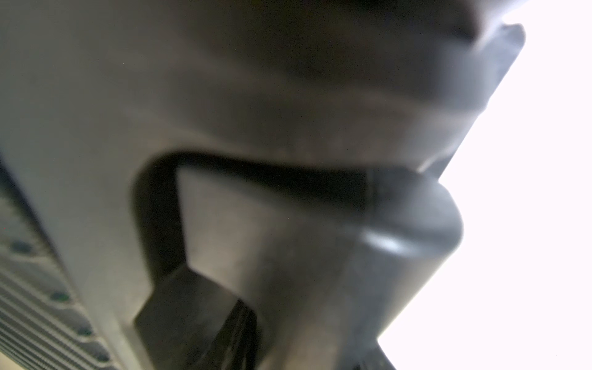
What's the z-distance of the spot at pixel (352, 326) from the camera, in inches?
Approximately 2.2 in
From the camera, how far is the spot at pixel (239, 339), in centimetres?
Approximately 6.5 cm
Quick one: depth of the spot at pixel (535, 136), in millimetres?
Approximately 174 mm
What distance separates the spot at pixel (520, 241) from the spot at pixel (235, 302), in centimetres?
Approximately 28.7 cm
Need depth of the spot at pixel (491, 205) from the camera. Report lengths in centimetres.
Approximately 20.7 cm
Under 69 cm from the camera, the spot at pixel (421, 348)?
Yep
